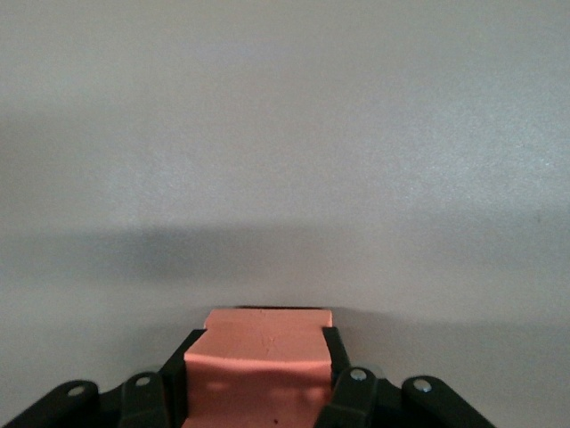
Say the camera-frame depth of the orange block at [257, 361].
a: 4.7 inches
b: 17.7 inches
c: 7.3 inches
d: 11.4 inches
a
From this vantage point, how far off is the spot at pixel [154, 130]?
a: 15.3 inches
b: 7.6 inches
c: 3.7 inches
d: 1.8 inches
b
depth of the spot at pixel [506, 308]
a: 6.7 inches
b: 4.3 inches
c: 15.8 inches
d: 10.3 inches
a
